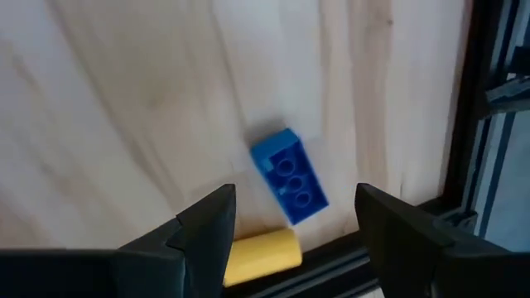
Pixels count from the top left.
- How wide should I open the fingers to get around the blue brick (centimeters)?
- About 3.2 cm
- the depth at the yellow cylinder (centimeters)?
- About 20.1 cm
